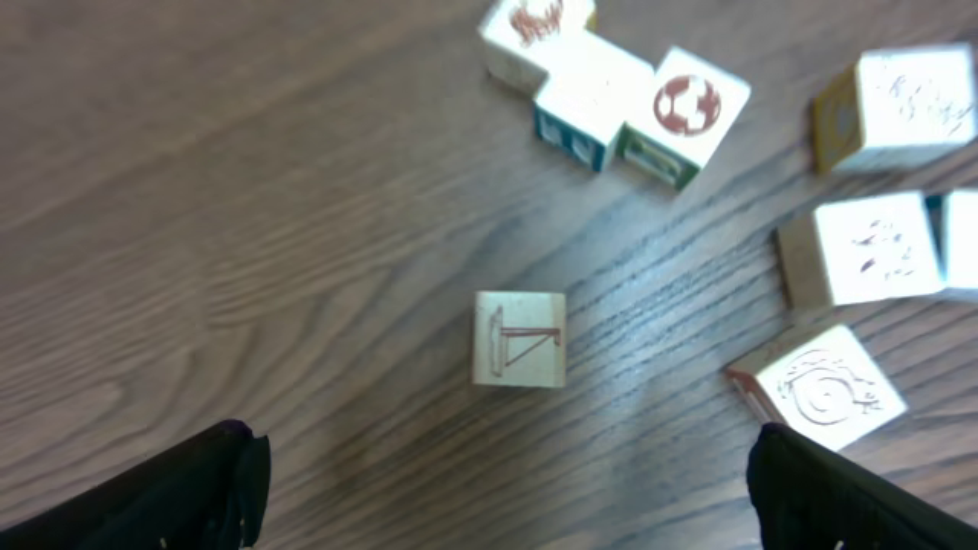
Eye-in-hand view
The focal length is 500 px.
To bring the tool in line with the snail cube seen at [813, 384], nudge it right.
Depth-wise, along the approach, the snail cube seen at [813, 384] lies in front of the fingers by 4.6 cm.
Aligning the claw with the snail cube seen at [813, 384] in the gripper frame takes 9.6 cm right and 2.0 cm down.
